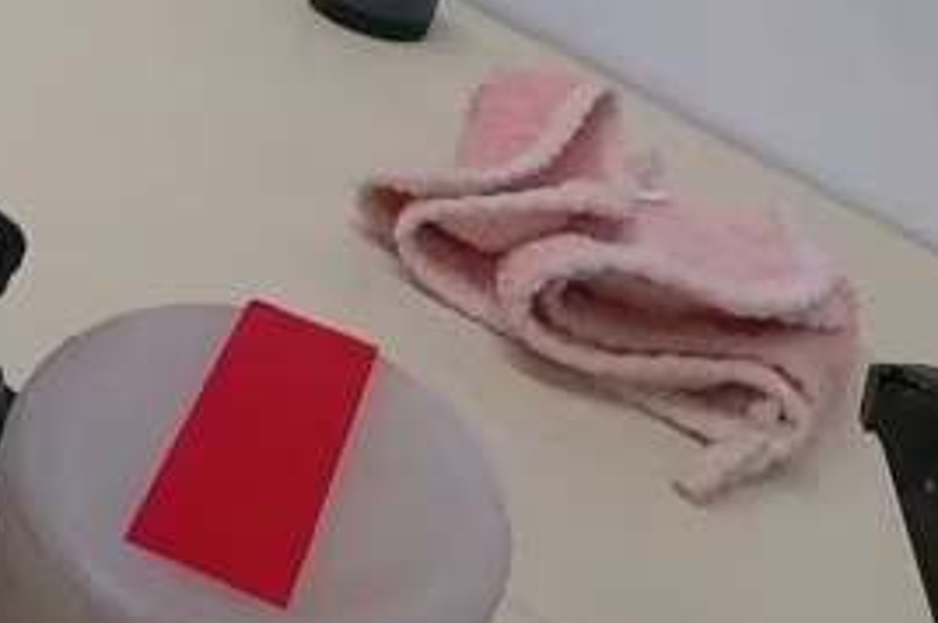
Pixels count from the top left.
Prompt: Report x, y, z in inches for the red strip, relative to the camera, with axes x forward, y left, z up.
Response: (3.9, 0.2, -0.6)

